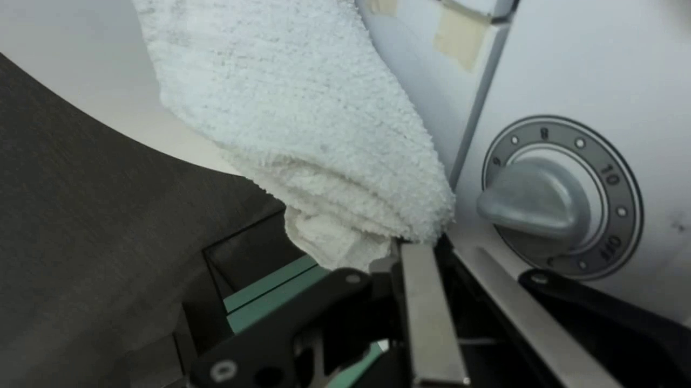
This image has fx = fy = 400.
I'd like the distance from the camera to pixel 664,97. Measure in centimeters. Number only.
9.5
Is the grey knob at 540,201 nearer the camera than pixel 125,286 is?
yes
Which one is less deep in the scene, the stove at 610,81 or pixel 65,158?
stove at 610,81
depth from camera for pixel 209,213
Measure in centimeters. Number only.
155.6
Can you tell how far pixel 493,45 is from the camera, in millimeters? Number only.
131
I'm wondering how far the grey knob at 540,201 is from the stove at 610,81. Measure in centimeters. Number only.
4.2
